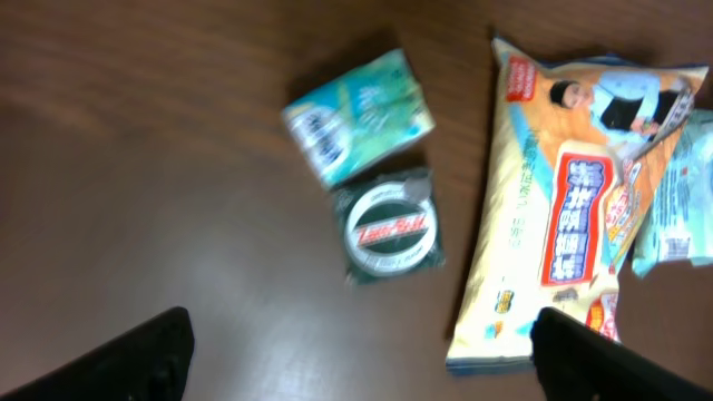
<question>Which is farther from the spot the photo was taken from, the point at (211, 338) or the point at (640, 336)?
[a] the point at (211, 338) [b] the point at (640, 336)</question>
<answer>b</answer>
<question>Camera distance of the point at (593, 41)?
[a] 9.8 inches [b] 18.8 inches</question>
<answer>a</answer>
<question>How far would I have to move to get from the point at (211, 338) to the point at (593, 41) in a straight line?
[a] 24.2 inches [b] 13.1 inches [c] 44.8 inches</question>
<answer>b</answer>
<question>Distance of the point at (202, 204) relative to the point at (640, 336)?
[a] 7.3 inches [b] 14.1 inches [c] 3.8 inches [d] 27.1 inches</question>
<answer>b</answer>
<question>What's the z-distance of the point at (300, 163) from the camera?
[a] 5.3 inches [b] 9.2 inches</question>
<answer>b</answer>
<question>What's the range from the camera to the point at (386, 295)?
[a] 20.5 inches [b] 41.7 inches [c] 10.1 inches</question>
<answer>c</answer>
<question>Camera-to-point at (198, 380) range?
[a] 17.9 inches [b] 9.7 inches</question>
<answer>b</answer>
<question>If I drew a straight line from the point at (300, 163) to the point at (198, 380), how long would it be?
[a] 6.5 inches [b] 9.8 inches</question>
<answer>a</answer>
